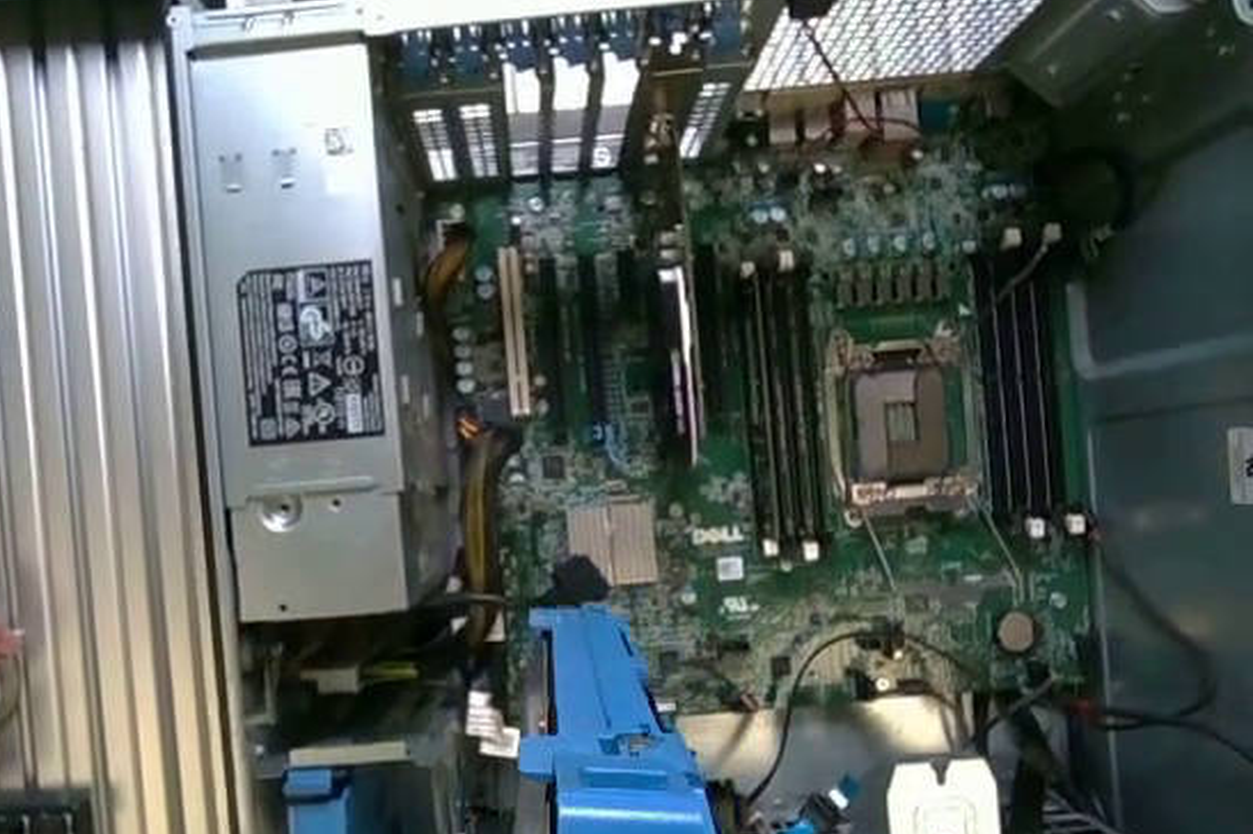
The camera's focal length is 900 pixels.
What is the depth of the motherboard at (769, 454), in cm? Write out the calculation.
True size ≈ 28.5 cm
Edges: (743, 136), (788, 682)
Apparent size = √((788 - 743)² + (682 - 136)²) = 548 px
Depth = focal length × true size / apparent size = 900 × 28.5 / 548 = 46.8 cm
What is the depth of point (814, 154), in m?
0.465
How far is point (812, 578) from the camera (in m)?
0.472
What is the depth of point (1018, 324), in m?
0.465
